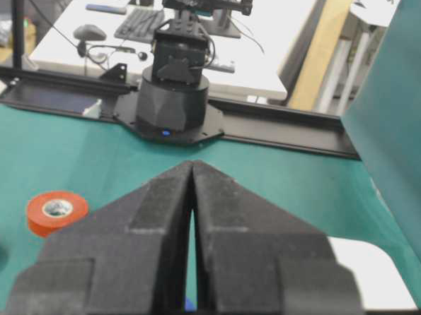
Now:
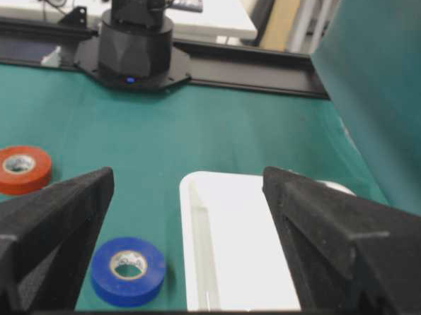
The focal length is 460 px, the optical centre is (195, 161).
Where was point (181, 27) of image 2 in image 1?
[214, 86]
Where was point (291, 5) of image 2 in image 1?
[319, 69]
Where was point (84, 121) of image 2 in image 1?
[120, 171]
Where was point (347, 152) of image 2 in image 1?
[379, 213]
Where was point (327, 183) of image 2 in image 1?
[359, 242]
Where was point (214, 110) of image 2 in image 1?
[246, 166]
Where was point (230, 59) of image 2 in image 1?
[261, 118]
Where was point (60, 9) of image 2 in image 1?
[101, 65]
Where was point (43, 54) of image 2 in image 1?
[84, 106]
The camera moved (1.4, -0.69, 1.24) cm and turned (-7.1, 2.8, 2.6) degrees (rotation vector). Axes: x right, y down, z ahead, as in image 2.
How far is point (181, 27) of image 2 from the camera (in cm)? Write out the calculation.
In image 1: (214, 86)
Lens distortion: small
Without the rotation = (214, 86) rotated by (7.1, -2.8, -2.6) degrees = (187, 26)
Disparity in x = 187 − 181 = 6 px, too small to triangulate
Depth by eye ≈ 120.7 cm
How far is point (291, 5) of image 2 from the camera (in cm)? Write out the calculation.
In image 1: (319, 69)
Lens distortion: small
Without the rotation = (319, 69) rotated by (7.1, -2.8, -2.6) degrees = (293, 4)
Disparity in x = 293 − 291 = 2 px, too small to triangulate
Depth by eye ≈ 263.7 cm
